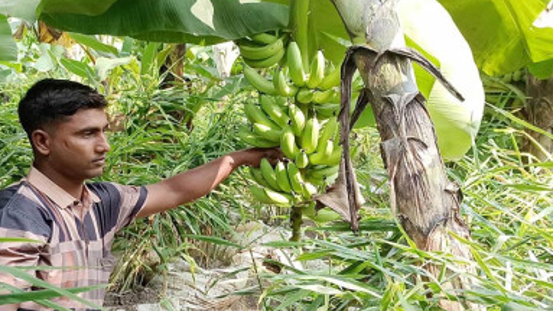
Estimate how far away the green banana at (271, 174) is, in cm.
170.4
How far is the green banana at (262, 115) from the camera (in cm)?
172.3
